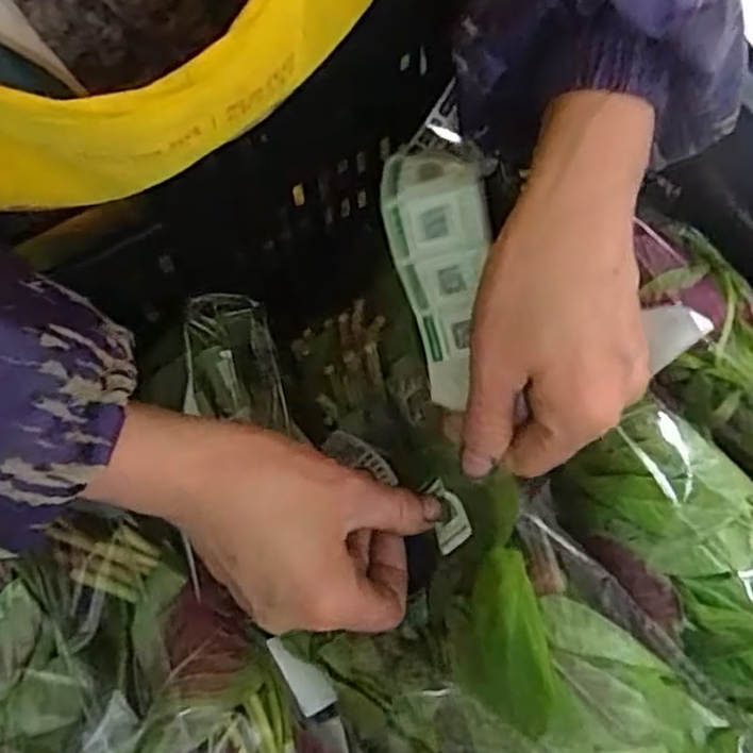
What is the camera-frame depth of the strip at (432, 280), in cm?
31.1
